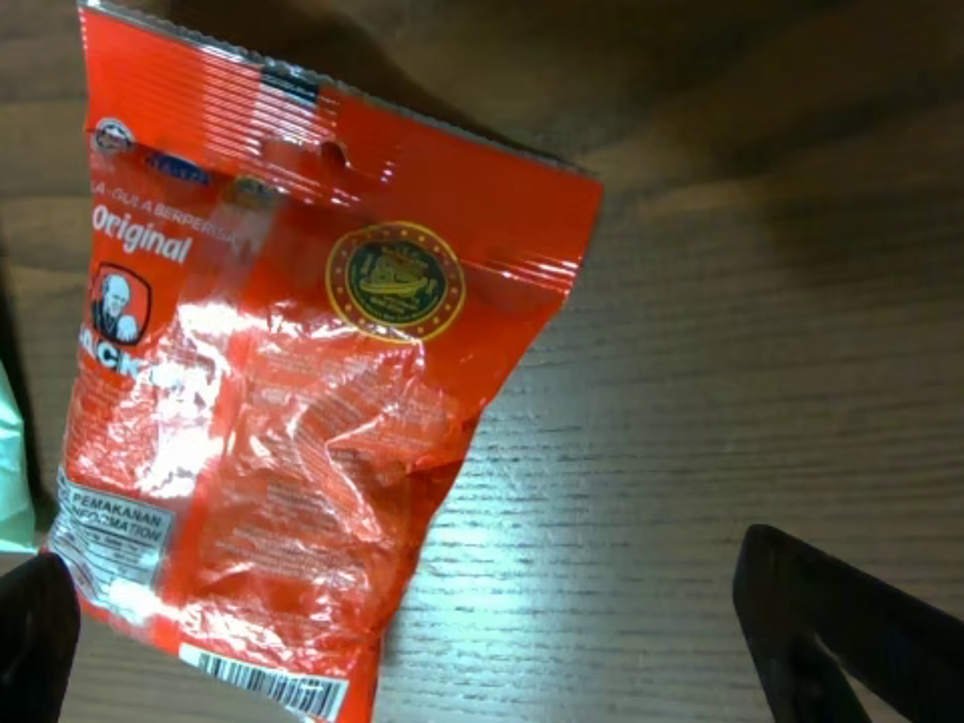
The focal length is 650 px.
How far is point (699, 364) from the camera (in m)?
0.15
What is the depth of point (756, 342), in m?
0.14
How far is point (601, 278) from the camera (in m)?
0.15
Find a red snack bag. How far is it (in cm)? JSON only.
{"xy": [340, 248], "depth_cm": 13.6}
